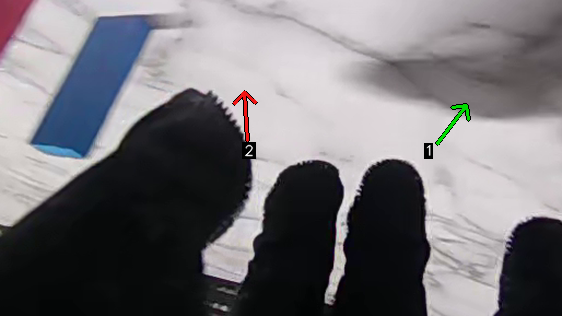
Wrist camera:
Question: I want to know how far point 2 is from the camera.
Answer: Point 2 has a depth from the camera of 20.1 cm.

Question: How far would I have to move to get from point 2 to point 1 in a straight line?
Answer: The vector from point 2 to point 1 has a length of 7.6 cm.

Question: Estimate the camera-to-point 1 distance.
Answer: The depth of point 1 is 15.8 cm.

